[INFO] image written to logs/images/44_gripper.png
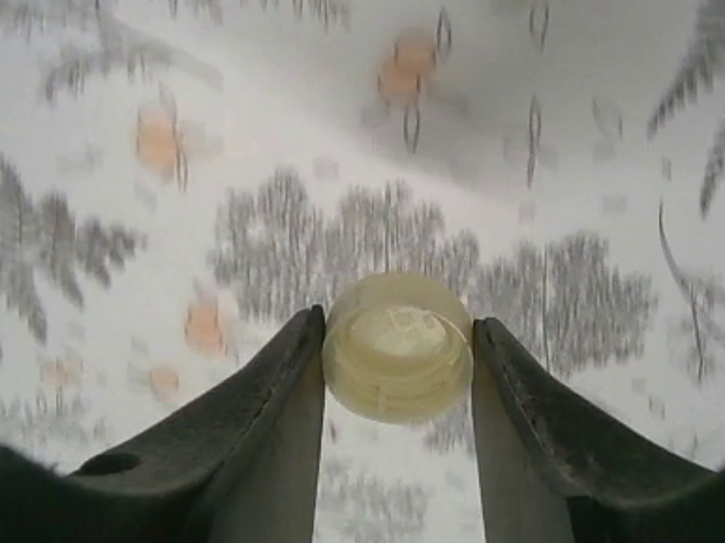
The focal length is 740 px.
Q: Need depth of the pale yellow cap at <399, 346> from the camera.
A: The distance between the camera and the pale yellow cap at <399, 346> comes out to 147 mm.
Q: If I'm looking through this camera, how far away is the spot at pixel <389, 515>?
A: The range from the camera to the spot at pixel <389, 515> is 261 mm.
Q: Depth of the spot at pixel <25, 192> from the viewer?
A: The spot at pixel <25, 192> lies at roughly 192 mm from the camera.
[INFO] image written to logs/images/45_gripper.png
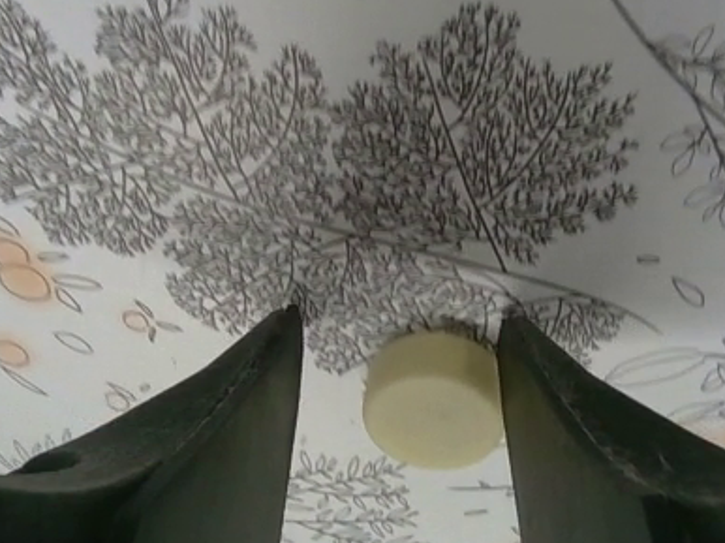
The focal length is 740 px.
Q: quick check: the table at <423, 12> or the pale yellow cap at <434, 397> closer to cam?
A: Comparing the table at <423, 12> and the pale yellow cap at <434, 397>, the smaller distance from the camera belongs to the table.
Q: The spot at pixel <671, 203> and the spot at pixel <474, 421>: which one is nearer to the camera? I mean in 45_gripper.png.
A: The spot at pixel <671, 203> and the spot at pixel <474, 421> differ in depth, and the closer of them is the spot at pixel <671, 203>.
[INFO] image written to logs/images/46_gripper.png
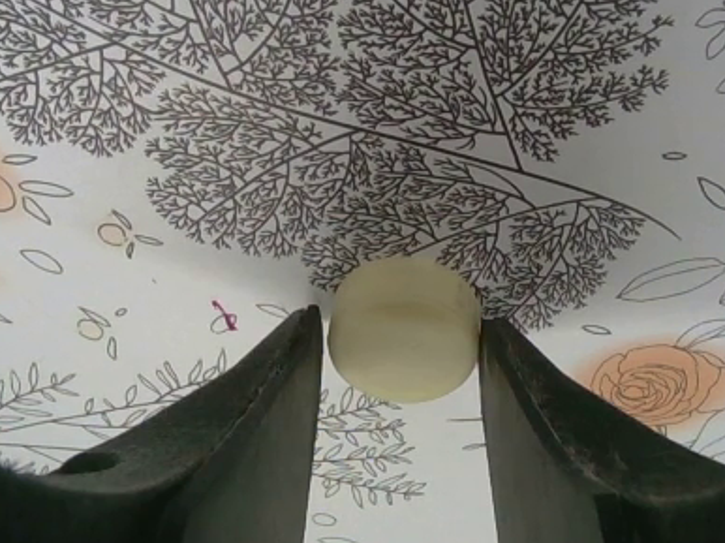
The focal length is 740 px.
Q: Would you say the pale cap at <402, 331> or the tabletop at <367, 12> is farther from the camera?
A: Comparing the pale cap at <402, 331> with the tabletop at <367, 12>, the object at greater depth is the pale cap.
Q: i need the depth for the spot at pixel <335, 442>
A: Along the camera's viewing axis, the spot at pixel <335, 442> is 182 mm out.
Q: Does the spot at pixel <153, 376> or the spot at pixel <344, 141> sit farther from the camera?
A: Of the pair the spot at pixel <153, 376> and the spot at pixel <344, 141>, the one farther out is the spot at pixel <153, 376>.
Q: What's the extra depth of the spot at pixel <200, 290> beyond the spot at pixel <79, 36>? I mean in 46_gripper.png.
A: The extra depth of the spot at pixel <200, 290> over the spot at pixel <79, 36> is 33 mm.
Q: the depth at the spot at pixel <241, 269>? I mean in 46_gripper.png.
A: The spot at pixel <241, 269> has a depth from the camera of 150 mm.
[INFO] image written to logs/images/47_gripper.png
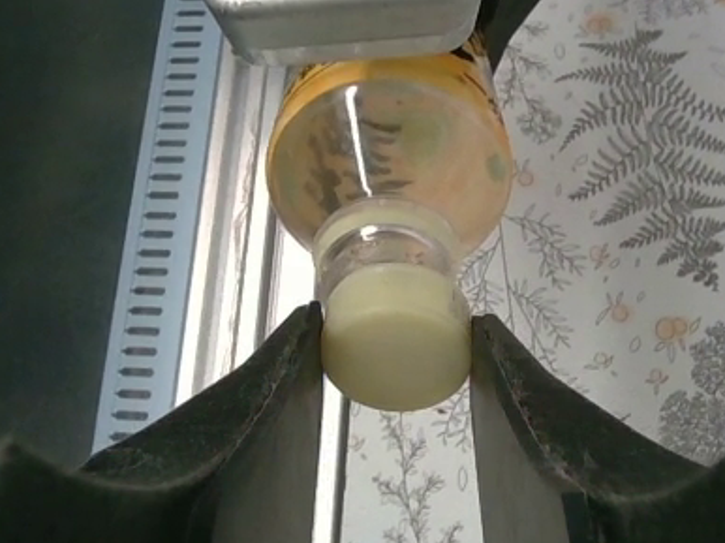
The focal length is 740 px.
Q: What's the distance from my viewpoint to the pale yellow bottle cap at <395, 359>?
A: The pale yellow bottle cap at <395, 359> lies at roughly 141 mm from the camera.
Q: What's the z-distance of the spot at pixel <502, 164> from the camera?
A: The camera is separated from the spot at pixel <502, 164> by 170 mm.
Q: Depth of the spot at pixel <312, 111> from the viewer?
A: The spot at pixel <312, 111> is at a depth of 166 mm.
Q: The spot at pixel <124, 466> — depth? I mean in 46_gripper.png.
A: Looking through the camera, the spot at pixel <124, 466> is about 74 mm away.
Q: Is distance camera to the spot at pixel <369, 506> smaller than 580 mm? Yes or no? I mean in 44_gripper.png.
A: Yes.
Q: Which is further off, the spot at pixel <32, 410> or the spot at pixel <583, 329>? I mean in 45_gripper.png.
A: Comparing how far the spot at pixel <32, 410> and the spot at pixel <583, 329> are from the camera, the farther is the spot at pixel <32, 410>.
